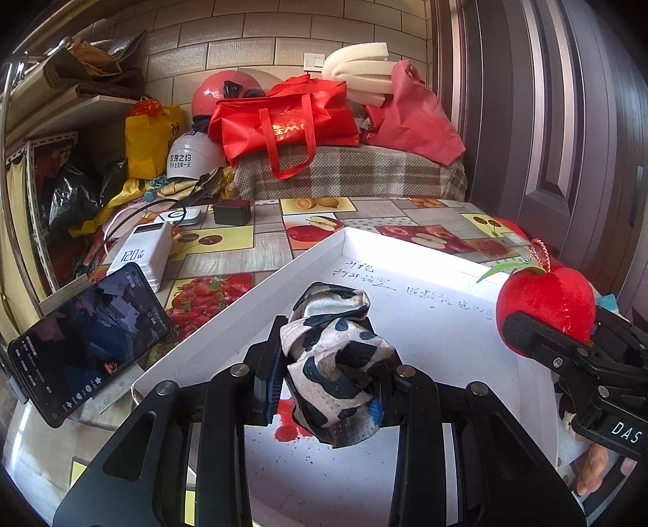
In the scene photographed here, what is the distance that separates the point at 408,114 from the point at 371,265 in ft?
1.84

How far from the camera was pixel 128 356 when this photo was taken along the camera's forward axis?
14.7 cm

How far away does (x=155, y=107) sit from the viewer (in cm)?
52.6

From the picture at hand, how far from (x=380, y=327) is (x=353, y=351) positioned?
0.498ft

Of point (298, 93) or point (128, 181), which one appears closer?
point (298, 93)

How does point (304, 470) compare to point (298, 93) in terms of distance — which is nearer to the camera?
point (304, 470)

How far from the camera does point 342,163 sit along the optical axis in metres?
0.66

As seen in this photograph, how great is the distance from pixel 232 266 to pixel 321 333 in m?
0.25

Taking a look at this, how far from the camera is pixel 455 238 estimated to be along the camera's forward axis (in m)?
0.43

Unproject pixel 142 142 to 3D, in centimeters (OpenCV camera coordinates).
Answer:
(-54.4, -37.7, 55.0)

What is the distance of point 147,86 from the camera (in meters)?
0.63

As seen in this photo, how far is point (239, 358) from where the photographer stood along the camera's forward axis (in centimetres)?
17.9

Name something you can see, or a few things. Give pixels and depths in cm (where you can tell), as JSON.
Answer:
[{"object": "white tray", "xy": [445, 292], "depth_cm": 27.6}, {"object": "crumpled cow-print cloth", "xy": [335, 357], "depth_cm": 7.9}, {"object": "apple", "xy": [546, 304]}, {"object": "white power bank", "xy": [141, 255], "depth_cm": 24.6}, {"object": "phone", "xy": [89, 340]}]

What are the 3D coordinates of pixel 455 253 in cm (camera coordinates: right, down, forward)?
(22.3, -2.0, 37.0)

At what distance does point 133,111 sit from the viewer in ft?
1.58

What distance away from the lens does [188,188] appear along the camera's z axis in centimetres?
65.1

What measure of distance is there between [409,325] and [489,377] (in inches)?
3.74

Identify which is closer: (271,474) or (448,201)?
(271,474)
